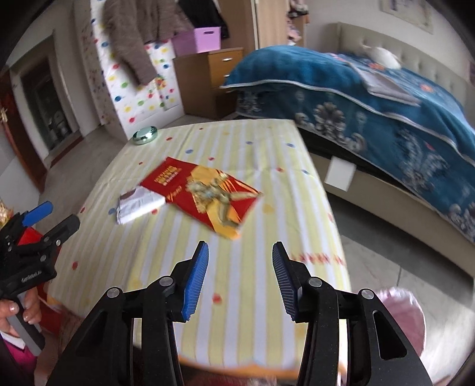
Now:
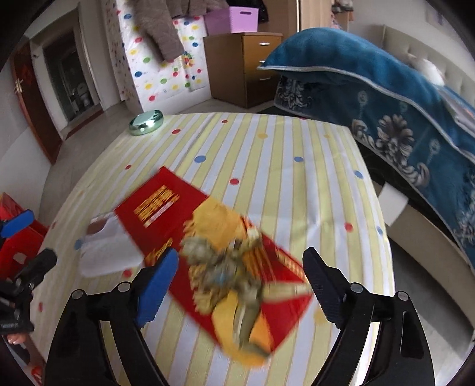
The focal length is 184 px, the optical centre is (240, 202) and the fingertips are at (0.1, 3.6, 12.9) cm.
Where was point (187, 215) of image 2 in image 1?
[188, 174]
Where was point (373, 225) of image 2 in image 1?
[299, 169]
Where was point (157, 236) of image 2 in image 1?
[172, 187]
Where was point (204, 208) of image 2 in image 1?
[197, 170]
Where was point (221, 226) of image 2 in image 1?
[206, 175]
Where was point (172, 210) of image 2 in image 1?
[178, 175]
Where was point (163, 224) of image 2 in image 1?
[174, 181]
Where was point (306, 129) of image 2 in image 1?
[255, 125]
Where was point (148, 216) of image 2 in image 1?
[164, 180]
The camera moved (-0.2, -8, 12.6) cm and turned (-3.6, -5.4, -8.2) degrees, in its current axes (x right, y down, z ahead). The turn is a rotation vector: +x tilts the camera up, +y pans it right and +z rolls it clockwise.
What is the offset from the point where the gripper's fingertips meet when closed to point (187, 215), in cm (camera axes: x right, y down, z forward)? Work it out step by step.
Match in image 1: (188, 174)
Lens distortion: small
Without the rotation = (188, 174) rotated by (3.6, 5.4, 8.2) degrees = (211, 157)
Shift in y = 157 - 215 = -58 px
Pixels from centre = 157 - 202 = -45 px
Depth = (focal length * move down - pixels from centre * move ahead) / shift = (184 * (-8) - (-45) * 12.6) / (-58) = (-1472 - (-567)) / (-58) = -905 / (-58) = 15.6 cm
Right of the camera = (x - centre x) * depth / focal length = (187 - 240) * 15.6 / 184 = -4.5 cm
Down from the camera = (y - centre y) * depth / focal length = (215 - 202) * 15.6 / 184 = 1.1 cm
From the fingertips = (right, down, depth) - fingertips = (-4.5, 1.1, 15.6) - (0.1, 3.6, 12.9) = (-4.6, -2.5, 2.7) cm
Is that point where the fingertips would close? no
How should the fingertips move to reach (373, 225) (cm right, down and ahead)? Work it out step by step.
Match in image 1: (299, 169)
Lens distortion: too large to triangulate
Depth by eye ≈ 14.7 cm
Right of the camera ≈ 13.4 cm
Down from the camera ≈ 2.4 cm
From the fingertips = (right, down, depth) - fingertips = (13.4, 2.4, 14.7) - (0.1, 3.6, 12.9) = (13.3, -1.2, 1.8) cm
Is that point where the fingertips would close? no
